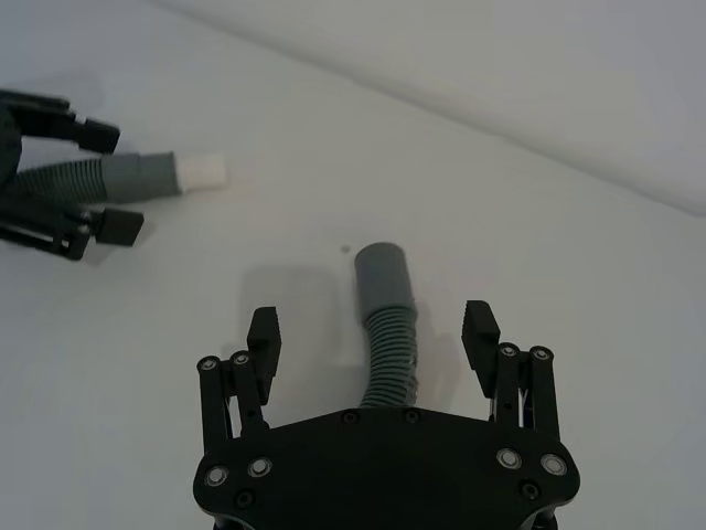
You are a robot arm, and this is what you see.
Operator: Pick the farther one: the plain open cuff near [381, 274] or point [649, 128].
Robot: point [649, 128]
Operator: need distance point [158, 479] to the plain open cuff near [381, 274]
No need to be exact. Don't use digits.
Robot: thirteen centimetres
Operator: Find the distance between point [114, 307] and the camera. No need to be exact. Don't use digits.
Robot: twenty-three centimetres
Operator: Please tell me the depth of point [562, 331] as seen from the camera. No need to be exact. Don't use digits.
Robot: twenty-three centimetres
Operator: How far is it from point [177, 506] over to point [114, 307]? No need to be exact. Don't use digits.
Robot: ten centimetres
